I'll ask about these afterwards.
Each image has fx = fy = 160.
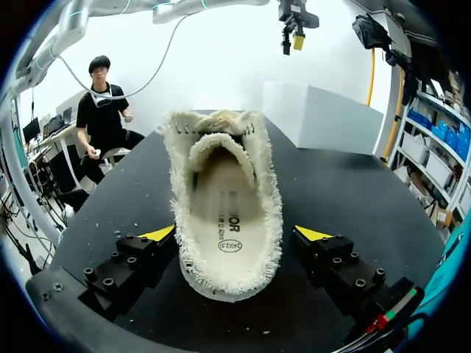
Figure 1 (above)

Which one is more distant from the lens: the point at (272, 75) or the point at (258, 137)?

The point at (272, 75)

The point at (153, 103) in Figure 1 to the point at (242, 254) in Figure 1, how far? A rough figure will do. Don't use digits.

One thousand six hundred ninety-seven millimetres

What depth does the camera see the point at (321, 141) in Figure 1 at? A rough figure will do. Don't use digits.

Three hundred seventeen millimetres

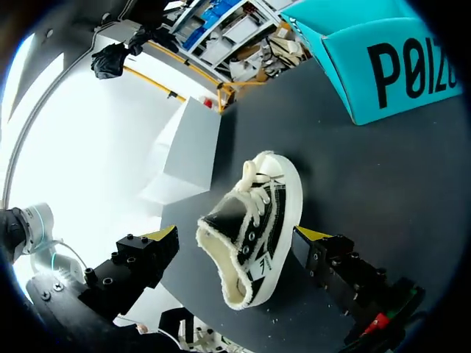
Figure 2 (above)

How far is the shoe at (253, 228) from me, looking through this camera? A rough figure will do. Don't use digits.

One hundred seventy-six millimetres

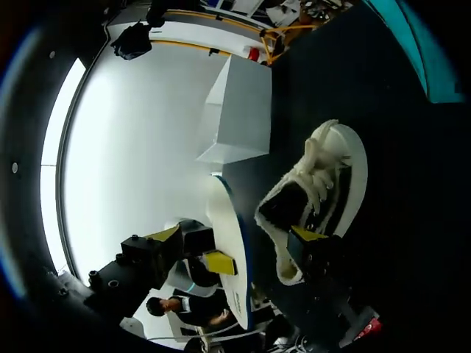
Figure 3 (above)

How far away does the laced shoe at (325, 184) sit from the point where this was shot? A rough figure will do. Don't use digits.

One hundred fifty-six millimetres

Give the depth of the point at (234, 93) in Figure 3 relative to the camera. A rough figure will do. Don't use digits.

Three hundred fifty-six millimetres

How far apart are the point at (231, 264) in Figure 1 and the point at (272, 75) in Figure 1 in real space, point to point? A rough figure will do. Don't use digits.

One thousand five hundred sixty-one millimetres

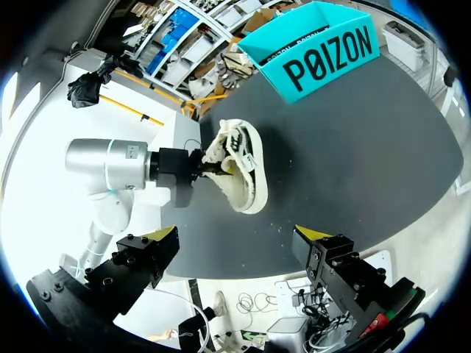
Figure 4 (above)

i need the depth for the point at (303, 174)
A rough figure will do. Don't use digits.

Three hundred twenty-seven millimetres

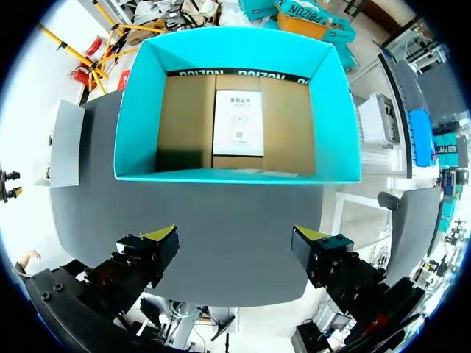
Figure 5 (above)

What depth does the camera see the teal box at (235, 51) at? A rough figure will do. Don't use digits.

Two hundred fifty-six millimetres

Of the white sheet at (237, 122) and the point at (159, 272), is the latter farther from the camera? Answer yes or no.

No

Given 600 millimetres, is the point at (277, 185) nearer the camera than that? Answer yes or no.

Yes

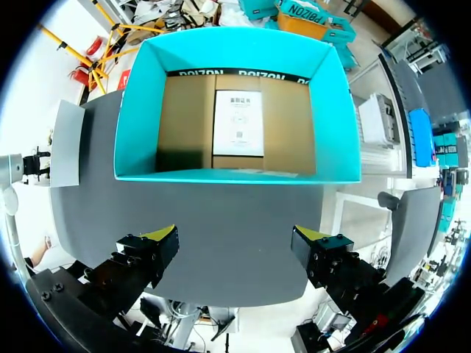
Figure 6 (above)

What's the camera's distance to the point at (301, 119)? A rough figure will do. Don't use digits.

Three hundred forty-four millimetres

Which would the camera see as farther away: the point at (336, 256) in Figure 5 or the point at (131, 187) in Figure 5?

The point at (131, 187) in Figure 5

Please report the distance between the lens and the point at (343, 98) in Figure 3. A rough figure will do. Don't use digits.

One hundred eighty-seven millimetres

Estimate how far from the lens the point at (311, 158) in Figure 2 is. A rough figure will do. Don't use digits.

Two hundred thirty-seven millimetres

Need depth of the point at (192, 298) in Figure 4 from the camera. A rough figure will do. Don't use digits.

One thousand four hundred fifty-three millimetres

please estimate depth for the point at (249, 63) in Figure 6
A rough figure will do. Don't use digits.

Two hundred ninety-two millimetres

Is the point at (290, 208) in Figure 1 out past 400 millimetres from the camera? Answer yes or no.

No

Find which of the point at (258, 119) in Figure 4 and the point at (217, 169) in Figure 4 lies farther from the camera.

The point at (258, 119) in Figure 4

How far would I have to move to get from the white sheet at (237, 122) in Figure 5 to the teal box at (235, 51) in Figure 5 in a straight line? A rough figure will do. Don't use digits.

One hundred sixty-eight millimetres

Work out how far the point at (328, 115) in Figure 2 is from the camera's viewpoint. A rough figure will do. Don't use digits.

Two hundred thirty-one millimetres

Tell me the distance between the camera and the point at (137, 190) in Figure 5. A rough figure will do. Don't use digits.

Three hundred forty-seven millimetres

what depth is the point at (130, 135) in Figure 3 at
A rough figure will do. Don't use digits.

One thousand two hundred thirty-five millimetres

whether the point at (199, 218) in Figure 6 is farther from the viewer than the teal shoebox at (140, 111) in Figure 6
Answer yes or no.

Yes

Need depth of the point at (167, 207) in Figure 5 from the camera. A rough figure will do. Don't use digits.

Three hundred forty-nine millimetres

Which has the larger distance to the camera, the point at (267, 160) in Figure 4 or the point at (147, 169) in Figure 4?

The point at (267, 160) in Figure 4

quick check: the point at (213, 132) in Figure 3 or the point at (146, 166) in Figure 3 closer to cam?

The point at (213, 132) in Figure 3

